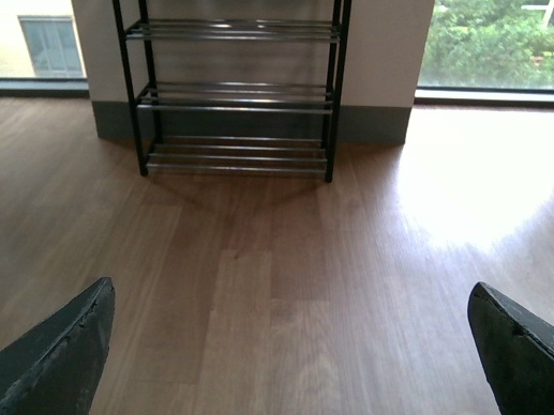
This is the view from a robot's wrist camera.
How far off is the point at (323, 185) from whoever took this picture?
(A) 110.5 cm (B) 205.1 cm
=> (A)
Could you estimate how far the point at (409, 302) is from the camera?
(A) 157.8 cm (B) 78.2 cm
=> (B)
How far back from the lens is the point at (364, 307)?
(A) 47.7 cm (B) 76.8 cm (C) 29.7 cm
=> (B)
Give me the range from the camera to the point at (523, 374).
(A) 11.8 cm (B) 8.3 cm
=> (B)
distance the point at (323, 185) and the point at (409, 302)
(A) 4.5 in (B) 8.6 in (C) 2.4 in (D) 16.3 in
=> (D)
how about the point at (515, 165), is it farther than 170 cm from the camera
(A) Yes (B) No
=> (B)
